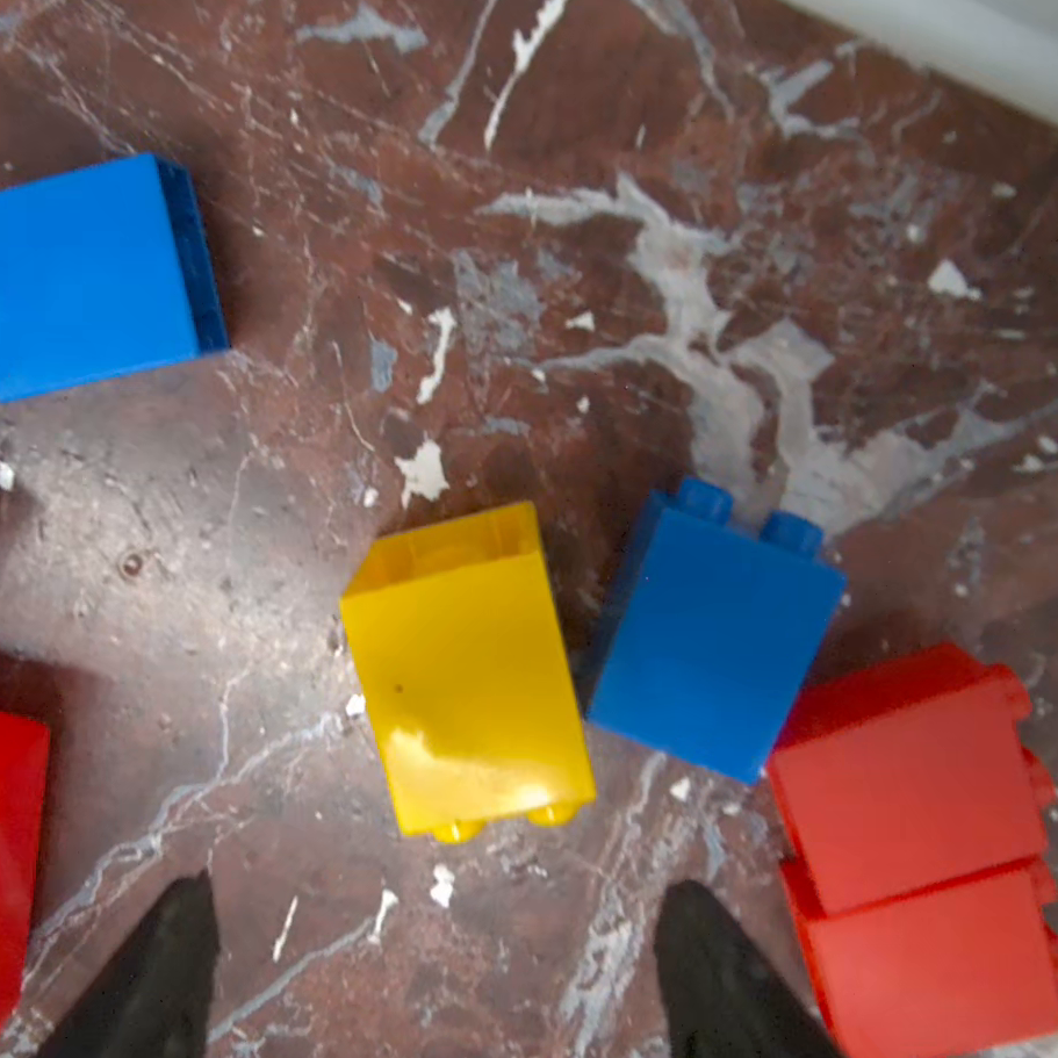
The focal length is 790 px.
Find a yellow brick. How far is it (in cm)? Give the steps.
Position in the image: (450, 603)
Opposite edges: (367, 700), (566, 657)
Size in pixels = √((566 - 367)² + (700 - 657)²) = 204 px
True size ≈ 3.1 cm
Distance from the camera = focal length × true size / size in pixels = 790 × 3.1 / 204 = 12.0 cm
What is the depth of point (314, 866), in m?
0.16
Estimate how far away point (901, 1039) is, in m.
0.14
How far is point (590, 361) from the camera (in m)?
0.14
